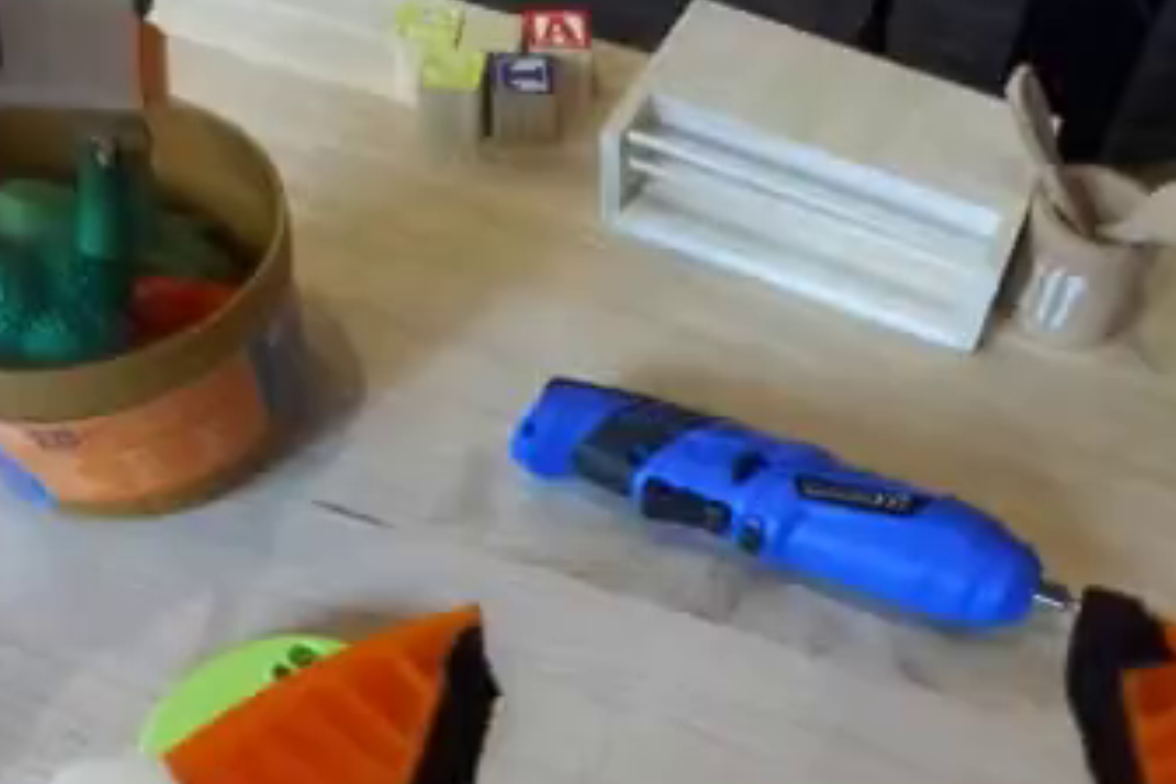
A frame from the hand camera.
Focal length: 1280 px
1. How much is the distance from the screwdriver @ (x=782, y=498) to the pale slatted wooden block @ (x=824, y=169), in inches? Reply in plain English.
Taking depth into account, the screwdriver @ (x=782, y=498) and the pale slatted wooden block @ (x=824, y=169) are 6.8 in apart.
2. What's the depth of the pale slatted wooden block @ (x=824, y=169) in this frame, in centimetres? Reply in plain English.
Measured from the camera, the pale slatted wooden block @ (x=824, y=169) is 56.0 cm away.
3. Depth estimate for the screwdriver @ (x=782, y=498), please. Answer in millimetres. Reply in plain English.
Measured from the camera, the screwdriver @ (x=782, y=498) is 472 mm away.
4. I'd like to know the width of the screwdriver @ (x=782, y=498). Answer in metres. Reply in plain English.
The real width of the screwdriver @ (x=782, y=498) is roughly 0.048 m.
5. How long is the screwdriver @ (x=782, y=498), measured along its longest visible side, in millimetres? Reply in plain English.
In the real world, the longest dimension of the screwdriver @ (x=782, y=498) is about 208 mm.
